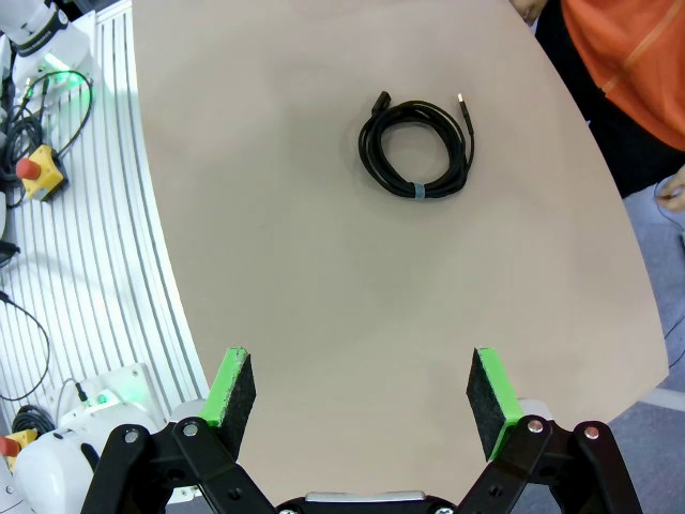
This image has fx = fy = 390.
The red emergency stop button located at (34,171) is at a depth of 53cm.
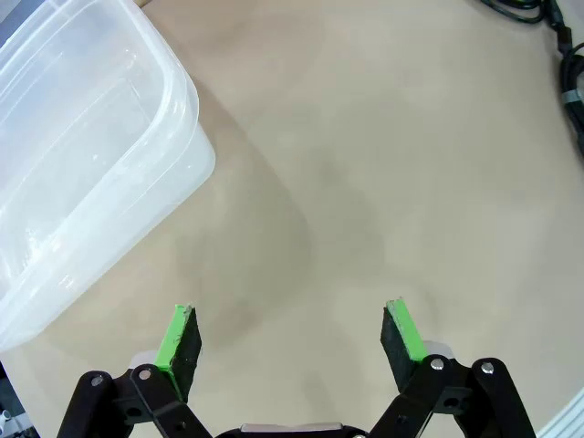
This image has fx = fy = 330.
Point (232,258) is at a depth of 25cm.
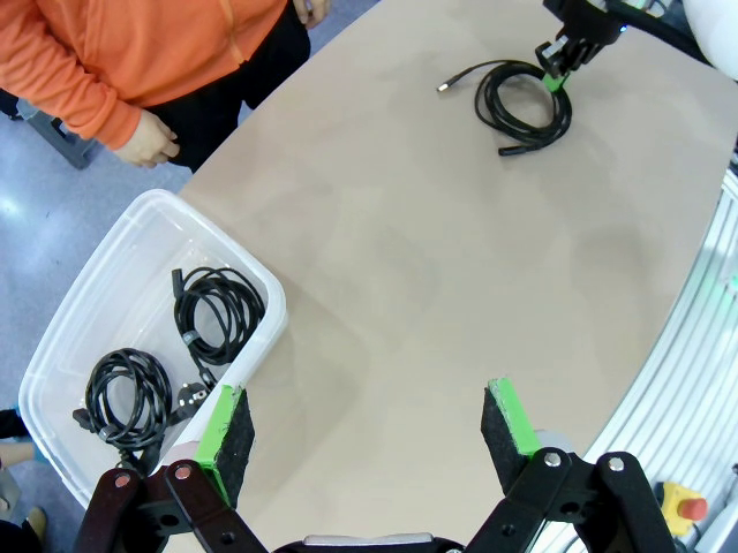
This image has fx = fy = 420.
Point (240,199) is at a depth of 51cm.
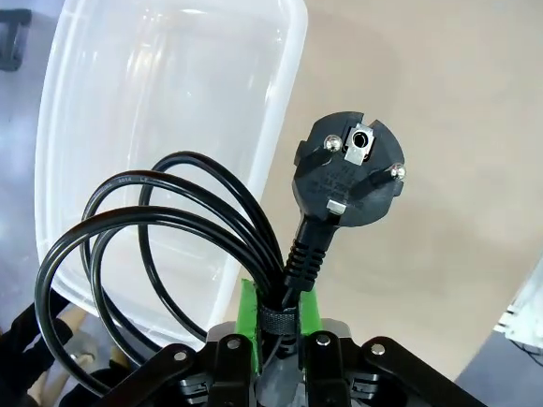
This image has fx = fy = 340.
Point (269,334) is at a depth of 14cm.
